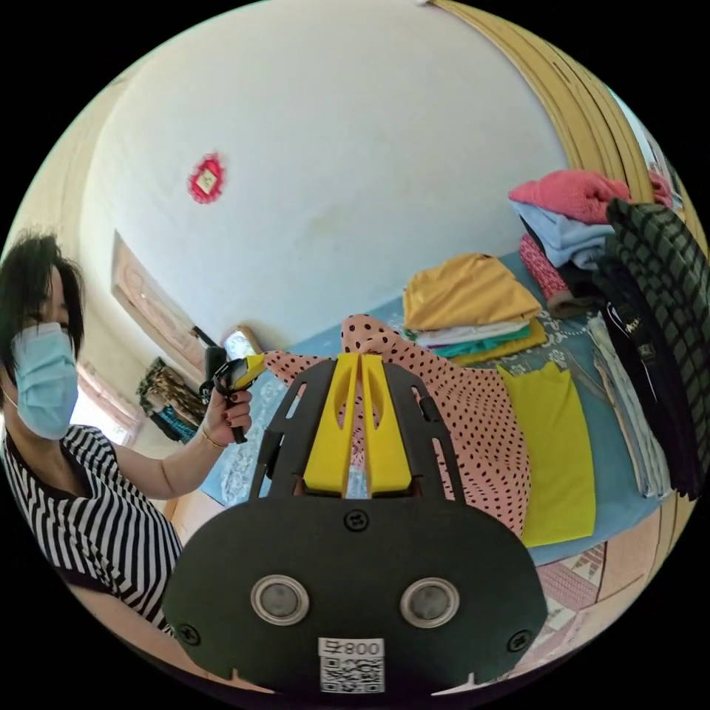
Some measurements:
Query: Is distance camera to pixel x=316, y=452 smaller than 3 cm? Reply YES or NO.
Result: NO
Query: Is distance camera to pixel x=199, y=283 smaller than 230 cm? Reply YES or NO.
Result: YES
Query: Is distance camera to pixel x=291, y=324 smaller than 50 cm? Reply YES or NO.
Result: NO
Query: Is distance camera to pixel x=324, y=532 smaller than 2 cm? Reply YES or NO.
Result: NO
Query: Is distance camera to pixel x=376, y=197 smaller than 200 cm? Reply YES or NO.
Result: YES
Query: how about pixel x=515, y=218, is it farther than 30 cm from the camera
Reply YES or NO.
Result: YES
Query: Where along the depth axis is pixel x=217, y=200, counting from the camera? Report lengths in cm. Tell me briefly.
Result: The camera's distance to pixel x=217, y=200 comes out to 68.1 cm.
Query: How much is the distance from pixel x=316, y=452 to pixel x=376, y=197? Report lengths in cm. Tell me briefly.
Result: Pixel x=316, y=452 and pixel x=376, y=197 sit about 88.8 cm from each other.
